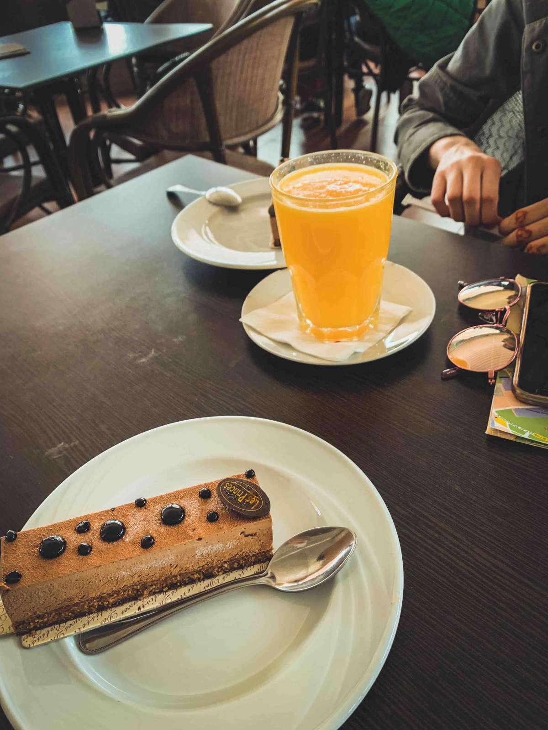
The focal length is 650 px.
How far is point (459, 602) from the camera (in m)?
0.337
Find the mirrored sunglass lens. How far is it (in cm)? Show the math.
Pixel: (482, 348)
Endpoints: (447, 352), (515, 345)
Span in pixels = √((515 - 447)² + (352 - 345)²) = 68 px
Physical span ≈ 4.8 cm
Distance = focal length × physical span / span in pixels = 650 × 4.8 / 68 = 45.9 cm
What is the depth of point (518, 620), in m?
0.329
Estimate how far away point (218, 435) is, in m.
0.405
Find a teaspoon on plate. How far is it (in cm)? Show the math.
Pixel: (277, 575)
Endpoints: (78, 648), (354, 540)
Span in pixels = √((354 - 78)² + (648 - 540)²) = 296 px
Physical span ≈ 15.5 cm
Distance = focal length × physical span / span in pixels = 650 × 15.5 / 296 = 34.0 cm
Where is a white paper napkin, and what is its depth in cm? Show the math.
Pixel: (291, 334)
Endpoints: (239, 320), (389, 332)
Span in pixels = √((389 - 239)² + (332 - 320)²) = 150 px
Physical span ≈ 11.3 cm
Distance = focal length × physical span / span in pixels = 650 × 11.3 / 150 = 49.0 cm
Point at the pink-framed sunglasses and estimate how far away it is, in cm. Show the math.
Pixel: (488, 335)
Endpoints: (473, 372), (500, 277)
Span in pixels = √((500 - 473)² + (372 - 277)²) = 99 px
Physical span ≈ 7.1 cm
Distance = focal length × physical span / span in pixels = 650 × 7.1 / 99 = 46.6 cm
